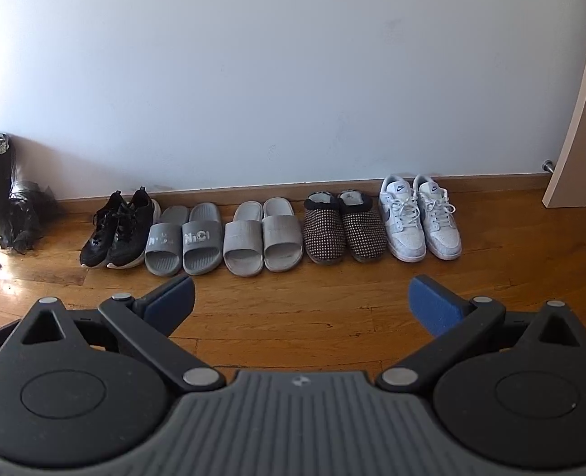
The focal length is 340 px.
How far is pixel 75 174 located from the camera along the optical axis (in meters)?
0.83

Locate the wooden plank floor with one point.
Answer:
(319,307)

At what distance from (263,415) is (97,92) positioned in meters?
0.86

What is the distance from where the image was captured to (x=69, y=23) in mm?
540

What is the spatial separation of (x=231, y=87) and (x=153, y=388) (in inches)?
28.05

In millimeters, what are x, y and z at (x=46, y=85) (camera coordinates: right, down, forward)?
(-657, -388, 641)

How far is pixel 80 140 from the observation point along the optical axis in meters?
0.75

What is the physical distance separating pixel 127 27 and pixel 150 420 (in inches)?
30.98

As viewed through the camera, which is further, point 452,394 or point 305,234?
point 305,234

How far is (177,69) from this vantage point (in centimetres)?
63.7

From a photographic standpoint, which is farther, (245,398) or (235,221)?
(235,221)

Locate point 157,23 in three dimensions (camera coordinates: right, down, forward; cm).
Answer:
(-29.2, -44.8, 56.5)

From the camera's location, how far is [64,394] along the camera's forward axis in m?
0.05

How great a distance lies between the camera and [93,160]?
0.80 meters

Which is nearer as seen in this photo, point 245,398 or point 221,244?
point 245,398

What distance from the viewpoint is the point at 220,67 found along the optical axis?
63.6 cm

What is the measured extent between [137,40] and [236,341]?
0.70 meters

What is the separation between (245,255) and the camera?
2.654 feet
